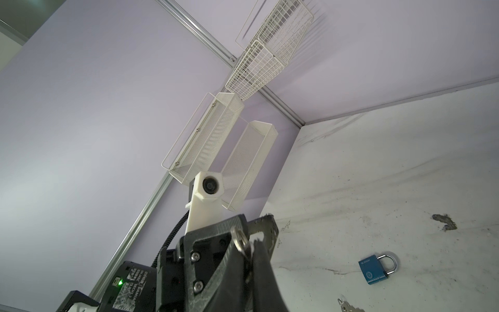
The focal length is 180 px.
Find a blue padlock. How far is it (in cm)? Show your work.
Position in the image: (371, 267)
Edge pixels: (363, 273), (395, 260)
Apparent span = √((395 − 363)² + (273 − 260)²) = 35 px
Physical span ≈ 6.0 cm
Distance from the camera = focal length × physical span ÷ apparent span = 180 × 6.0 ÷ 35 = 30.9 cm
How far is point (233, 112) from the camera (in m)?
0.610
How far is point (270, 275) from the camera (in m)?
0.070
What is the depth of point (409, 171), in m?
0.371
